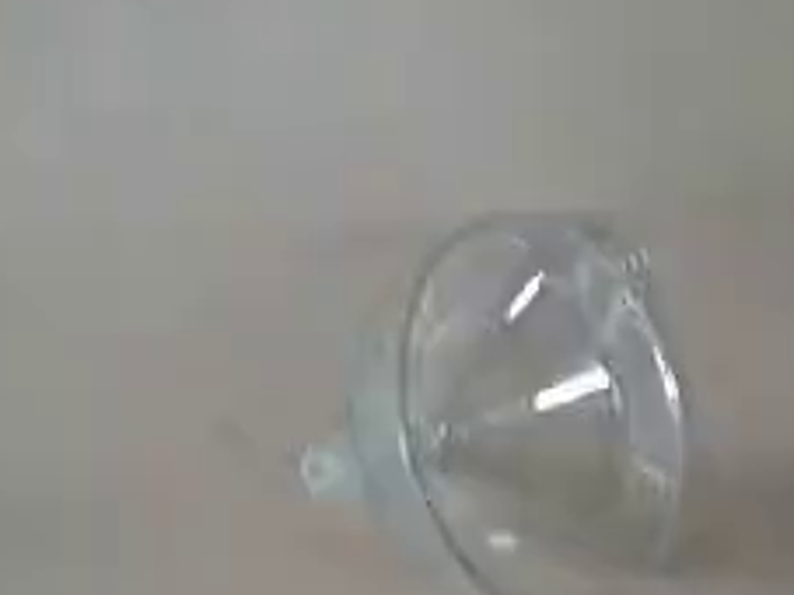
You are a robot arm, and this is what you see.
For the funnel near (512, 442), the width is 10 cm.
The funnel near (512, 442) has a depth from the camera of 42 cm.
